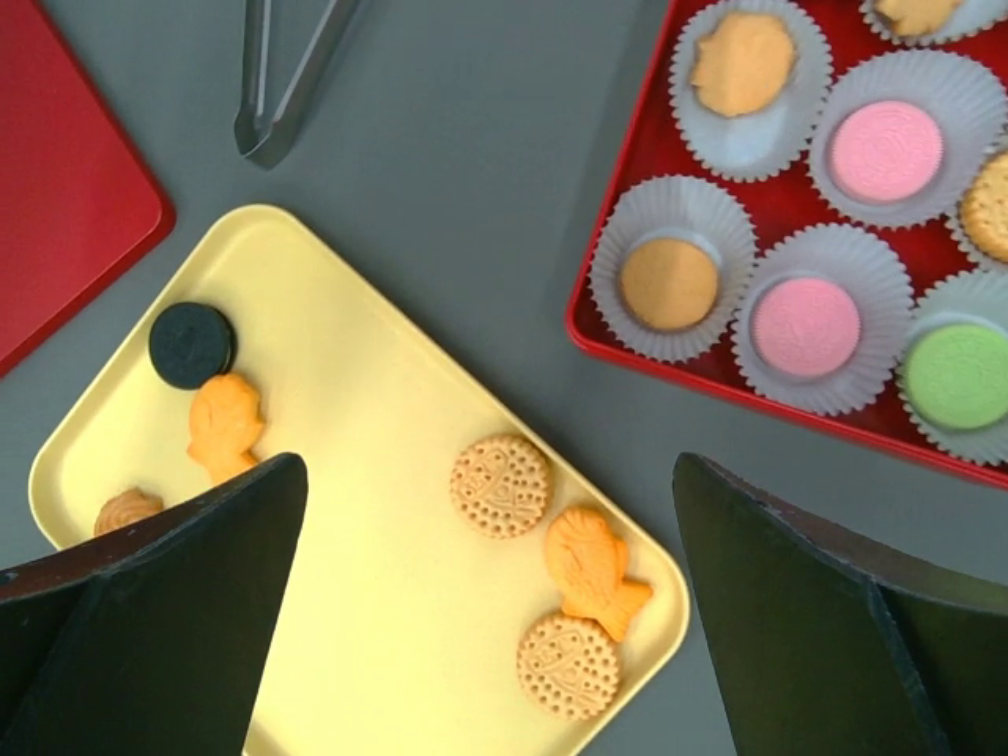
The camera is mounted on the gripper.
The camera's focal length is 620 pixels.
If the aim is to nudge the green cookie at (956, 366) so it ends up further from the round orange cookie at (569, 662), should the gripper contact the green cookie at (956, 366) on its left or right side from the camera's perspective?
left
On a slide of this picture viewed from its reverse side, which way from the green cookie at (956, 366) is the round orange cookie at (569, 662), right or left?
right
